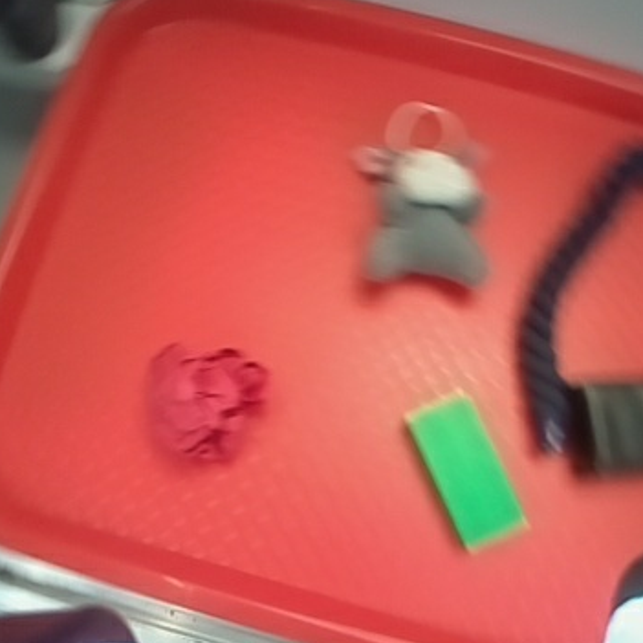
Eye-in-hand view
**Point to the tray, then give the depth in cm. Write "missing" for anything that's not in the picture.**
163,154, 28.9 centimetres

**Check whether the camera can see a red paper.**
yep

